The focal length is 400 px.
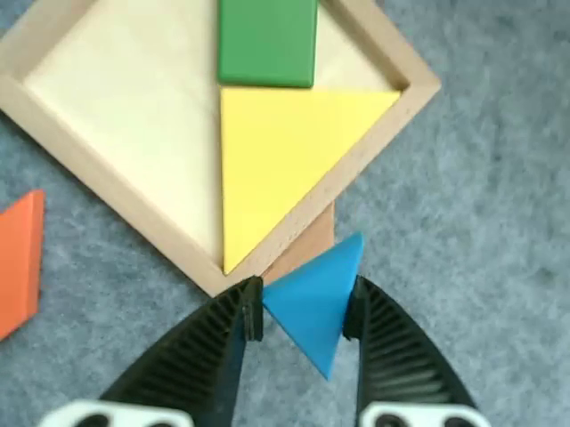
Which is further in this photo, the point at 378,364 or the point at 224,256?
the point at 224,256

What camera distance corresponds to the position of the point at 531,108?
0.172 metres

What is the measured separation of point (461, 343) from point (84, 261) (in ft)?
0.539

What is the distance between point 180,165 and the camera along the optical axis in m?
0.155

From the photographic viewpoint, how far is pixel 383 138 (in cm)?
15.7

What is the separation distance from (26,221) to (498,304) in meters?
0.195

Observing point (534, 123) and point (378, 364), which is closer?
point (378, 364)

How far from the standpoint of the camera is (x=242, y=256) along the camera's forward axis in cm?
15.5

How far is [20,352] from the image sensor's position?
15.9 centimetres

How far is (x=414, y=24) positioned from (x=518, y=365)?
159mm

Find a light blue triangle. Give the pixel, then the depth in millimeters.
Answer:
[312,307], 118 millimeters

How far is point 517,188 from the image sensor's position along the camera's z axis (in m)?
0.176

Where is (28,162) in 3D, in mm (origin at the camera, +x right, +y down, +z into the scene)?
(-100, -19, 151)

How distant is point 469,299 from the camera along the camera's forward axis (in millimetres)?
180

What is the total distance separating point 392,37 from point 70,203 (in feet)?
0.450

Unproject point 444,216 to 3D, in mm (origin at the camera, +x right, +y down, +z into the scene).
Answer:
(64, 1, 173)

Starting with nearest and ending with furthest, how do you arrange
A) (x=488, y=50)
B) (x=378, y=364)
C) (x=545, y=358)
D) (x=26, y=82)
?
(x=378, y=364)
(x=26, y=82)
(x=488, y=50)
(x=545, y=358)

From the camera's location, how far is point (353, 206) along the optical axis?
168 mm
